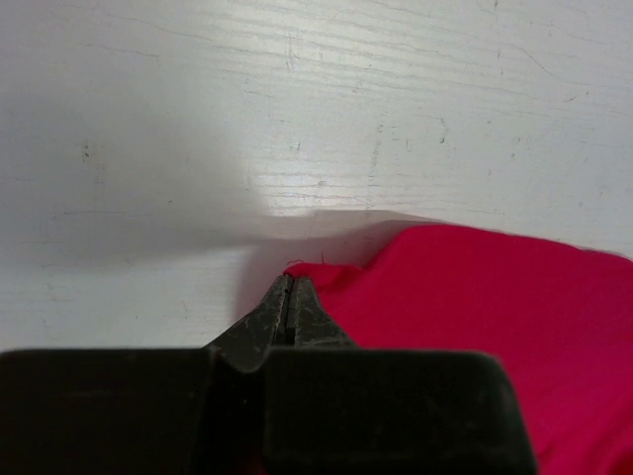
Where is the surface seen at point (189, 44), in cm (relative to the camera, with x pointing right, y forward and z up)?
(-3.9, 12.6, 6.5)

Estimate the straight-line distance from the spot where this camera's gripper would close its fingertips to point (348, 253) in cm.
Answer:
4.5

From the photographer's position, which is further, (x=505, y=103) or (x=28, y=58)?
(x=505, y=103)

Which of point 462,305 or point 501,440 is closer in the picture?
point 501,440

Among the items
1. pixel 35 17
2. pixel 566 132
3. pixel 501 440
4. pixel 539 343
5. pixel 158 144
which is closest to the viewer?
pixel 501 440

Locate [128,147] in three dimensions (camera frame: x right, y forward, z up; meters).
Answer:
(-0.063, 0.135, 0.033)

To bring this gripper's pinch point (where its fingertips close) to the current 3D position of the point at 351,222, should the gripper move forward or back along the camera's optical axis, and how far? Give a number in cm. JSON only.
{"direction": "forward", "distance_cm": 2.8}

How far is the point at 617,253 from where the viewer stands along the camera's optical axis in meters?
0.254

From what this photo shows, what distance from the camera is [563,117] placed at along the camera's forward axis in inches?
7.38

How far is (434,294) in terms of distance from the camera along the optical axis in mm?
208

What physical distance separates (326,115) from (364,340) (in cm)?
11.5

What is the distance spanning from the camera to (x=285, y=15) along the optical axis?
0.430 ft

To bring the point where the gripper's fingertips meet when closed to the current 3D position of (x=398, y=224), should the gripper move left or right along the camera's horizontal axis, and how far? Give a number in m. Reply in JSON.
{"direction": "right", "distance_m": 0.048}

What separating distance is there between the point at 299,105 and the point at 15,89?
0.299 ft

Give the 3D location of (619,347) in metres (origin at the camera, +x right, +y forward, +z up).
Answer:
(0.233, 0.288, -0.080)

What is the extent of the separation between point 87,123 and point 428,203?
145 millimetres

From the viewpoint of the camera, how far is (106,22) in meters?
0.117

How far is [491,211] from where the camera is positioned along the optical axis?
0.201 metres

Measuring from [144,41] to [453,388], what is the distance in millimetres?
134

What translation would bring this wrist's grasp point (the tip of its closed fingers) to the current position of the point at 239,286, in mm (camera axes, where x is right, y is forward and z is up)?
(-26, 26, -4)

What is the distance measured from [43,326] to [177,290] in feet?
0.177

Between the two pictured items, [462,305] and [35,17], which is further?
[462,305]

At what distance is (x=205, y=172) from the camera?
14.7 cm

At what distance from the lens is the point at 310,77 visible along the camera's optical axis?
0.469 feet

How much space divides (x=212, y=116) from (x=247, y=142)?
0.016m

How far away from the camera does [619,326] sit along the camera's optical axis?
274 mm

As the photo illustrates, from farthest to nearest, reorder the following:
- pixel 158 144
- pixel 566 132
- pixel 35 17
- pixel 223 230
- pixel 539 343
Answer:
pixel 539 343
pixel 566 132
pixel 223 230
pixel 158 144
pixel 35 17
